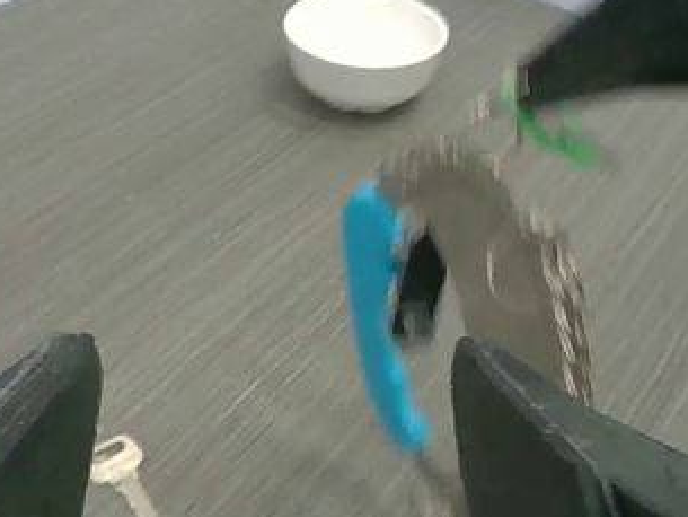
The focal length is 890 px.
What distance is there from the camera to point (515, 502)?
113mm

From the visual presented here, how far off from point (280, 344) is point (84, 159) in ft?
0.650

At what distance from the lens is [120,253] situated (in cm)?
48.8

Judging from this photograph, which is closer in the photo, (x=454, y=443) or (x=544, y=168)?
(x=454, y=443)

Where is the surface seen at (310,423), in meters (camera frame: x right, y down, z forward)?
(-0.016, 0.077, 0.414)

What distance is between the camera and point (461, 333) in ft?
1.509

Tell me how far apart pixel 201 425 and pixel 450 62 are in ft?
1.248

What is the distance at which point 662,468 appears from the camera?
3.53 inches

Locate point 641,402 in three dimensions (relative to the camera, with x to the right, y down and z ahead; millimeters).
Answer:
(144, 70, 439)

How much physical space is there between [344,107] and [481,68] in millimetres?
133

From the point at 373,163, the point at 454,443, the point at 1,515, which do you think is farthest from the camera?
the point at 373,163

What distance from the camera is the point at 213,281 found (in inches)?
18.86

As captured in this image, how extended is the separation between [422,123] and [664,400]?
0.836 ft

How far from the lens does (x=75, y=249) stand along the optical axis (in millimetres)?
489

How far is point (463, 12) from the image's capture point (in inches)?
29.18

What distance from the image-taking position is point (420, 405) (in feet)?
1.379

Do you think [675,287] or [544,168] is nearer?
[675,287]

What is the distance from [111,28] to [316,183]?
0.816ft

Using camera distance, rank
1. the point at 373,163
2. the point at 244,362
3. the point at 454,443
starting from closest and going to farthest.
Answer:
the point at 454,443 < the point at 244,362 < the point at 373,163

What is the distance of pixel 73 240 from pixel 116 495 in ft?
0.565

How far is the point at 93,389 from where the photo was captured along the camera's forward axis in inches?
5.72

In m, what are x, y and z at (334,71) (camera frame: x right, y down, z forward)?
(-0.006, -0.120, 0.569)

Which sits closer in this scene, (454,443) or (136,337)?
(454,443)
